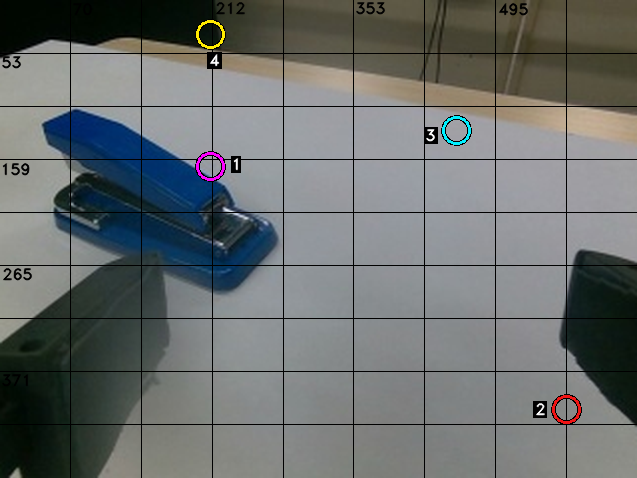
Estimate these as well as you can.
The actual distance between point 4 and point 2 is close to 53.9 inches.
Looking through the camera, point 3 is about 12.7 inches away.
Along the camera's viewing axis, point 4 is 50.4 inches out.
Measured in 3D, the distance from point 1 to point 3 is 7.2 inches.
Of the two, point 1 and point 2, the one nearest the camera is point 2.
